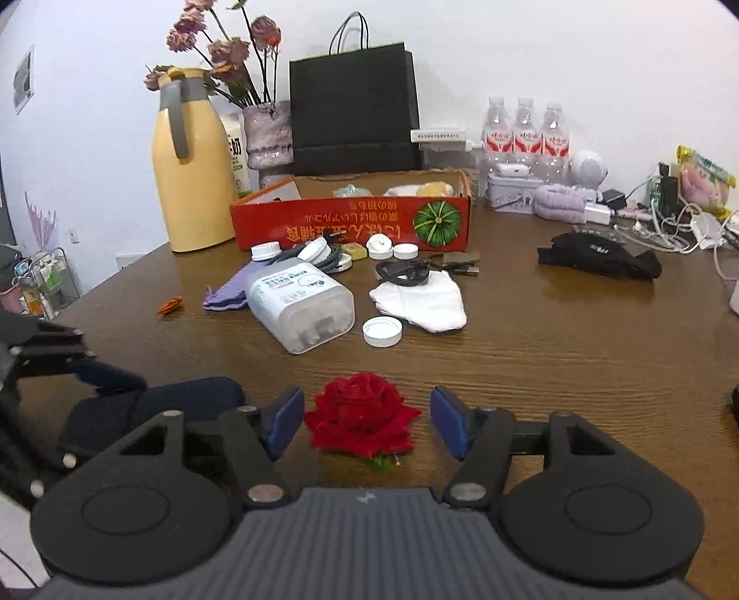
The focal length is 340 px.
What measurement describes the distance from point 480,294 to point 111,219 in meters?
1.345

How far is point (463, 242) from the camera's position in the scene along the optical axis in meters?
0.397

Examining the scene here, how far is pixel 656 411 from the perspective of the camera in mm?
163

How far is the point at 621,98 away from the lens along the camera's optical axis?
1.554ft

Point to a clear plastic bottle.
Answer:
[300,307]

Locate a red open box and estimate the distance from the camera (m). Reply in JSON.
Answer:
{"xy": [351, 217], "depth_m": 0.410}

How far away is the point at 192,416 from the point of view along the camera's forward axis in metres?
0.171

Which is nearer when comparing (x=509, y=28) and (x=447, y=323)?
(x=447, y=323)

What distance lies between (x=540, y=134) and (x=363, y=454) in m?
0.673

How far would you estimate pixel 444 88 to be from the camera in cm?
59.3

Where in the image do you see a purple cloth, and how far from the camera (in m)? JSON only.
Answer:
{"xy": [227, 289], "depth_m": 0.352}

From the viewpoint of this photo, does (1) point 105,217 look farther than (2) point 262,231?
Yes

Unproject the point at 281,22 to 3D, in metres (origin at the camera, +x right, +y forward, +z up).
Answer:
(-0.210, 0.574, 0.668)

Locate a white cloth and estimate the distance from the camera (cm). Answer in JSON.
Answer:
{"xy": [420, 300], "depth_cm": 28.7}

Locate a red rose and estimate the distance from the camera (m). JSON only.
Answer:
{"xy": [363, 416], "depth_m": 0.139}

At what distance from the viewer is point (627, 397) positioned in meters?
0.180

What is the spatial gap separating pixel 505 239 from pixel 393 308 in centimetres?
25.2

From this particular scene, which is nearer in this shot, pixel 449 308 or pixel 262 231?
pixel 449 308

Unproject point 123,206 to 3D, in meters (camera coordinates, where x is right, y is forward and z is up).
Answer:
(-0.896, 0.968, 0.374)

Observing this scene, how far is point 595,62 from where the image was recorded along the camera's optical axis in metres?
0.456

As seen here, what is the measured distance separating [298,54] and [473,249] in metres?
0.618

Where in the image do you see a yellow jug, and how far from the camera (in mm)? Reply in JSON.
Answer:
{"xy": [192, 162], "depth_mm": 434}

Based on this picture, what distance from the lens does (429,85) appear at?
1.956ft
